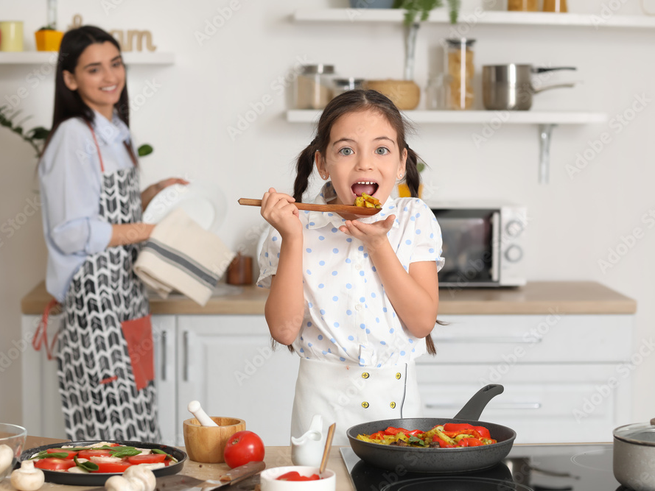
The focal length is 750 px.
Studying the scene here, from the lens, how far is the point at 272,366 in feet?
7.67

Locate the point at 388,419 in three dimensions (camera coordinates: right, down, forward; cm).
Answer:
(8, 24, 103)

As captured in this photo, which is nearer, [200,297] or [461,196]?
[200,297]

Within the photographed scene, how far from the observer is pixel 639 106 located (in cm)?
279

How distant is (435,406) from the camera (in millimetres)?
2351

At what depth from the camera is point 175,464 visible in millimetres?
930

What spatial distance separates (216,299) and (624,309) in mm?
1276

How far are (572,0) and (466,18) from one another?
0.46 metres

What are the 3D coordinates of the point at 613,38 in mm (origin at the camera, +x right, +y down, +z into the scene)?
(1053, -763, 2768)

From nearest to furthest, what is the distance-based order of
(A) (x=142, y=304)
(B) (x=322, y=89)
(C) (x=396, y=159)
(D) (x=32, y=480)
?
(D) (x=32, y=480)
(C) (x=396, y=159)
(A) (x=142, y=304)
(B) (x=322, y=89)

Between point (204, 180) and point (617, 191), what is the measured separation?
1541 millimetres

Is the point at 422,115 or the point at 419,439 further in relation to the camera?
the point at 422,115

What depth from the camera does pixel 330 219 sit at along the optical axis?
4.27 feet

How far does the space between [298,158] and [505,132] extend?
5.24 feet

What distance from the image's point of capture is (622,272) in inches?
112

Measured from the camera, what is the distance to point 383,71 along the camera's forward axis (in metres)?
2.73

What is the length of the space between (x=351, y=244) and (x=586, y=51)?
189 cm

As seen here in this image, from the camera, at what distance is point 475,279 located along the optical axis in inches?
99.3

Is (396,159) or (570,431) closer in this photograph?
(396,159)

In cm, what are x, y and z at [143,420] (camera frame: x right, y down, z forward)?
(-53, 50, 212)

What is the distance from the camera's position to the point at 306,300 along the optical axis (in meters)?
1.25

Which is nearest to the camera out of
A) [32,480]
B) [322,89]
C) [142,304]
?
[32,480]

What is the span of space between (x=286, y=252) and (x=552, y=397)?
1.52 meters
